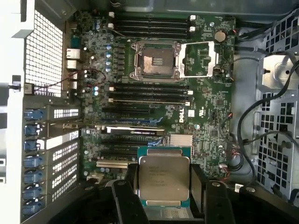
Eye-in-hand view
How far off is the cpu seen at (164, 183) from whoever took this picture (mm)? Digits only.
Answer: 155
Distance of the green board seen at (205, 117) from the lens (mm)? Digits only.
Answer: 351
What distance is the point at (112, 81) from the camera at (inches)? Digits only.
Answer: 13.8
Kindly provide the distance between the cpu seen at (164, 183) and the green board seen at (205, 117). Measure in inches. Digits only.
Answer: 8.8
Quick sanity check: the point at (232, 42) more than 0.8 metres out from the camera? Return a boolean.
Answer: False
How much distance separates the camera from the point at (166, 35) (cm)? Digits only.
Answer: 34.4
